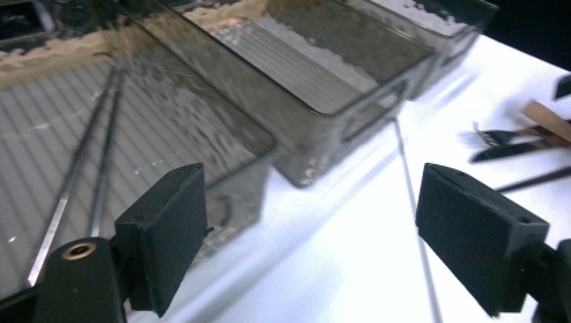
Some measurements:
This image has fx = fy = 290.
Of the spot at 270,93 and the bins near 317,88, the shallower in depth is the spot at 270,93.
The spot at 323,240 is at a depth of 0.205 m.
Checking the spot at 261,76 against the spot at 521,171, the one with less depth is the spot at 261,76.
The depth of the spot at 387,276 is 0.195 m.
